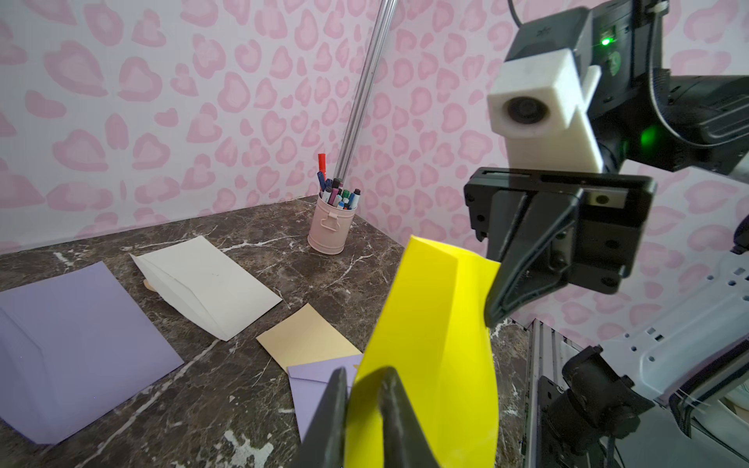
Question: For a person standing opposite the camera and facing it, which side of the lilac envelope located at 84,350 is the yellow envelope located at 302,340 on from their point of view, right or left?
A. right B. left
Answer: B. left

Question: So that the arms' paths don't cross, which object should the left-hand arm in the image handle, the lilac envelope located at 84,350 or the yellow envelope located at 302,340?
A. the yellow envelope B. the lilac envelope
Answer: B. the lilac envelope

